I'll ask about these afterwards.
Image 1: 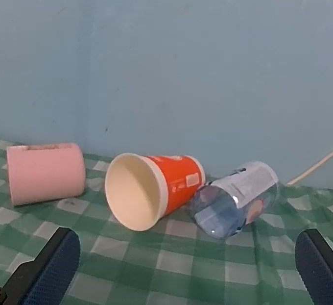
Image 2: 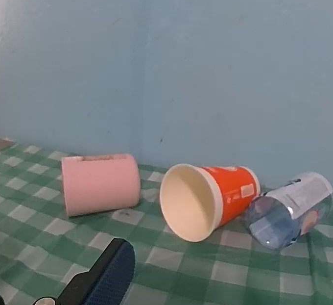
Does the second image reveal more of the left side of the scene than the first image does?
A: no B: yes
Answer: B
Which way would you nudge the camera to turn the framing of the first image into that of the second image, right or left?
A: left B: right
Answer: A
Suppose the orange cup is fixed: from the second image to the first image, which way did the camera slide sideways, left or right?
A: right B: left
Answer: A
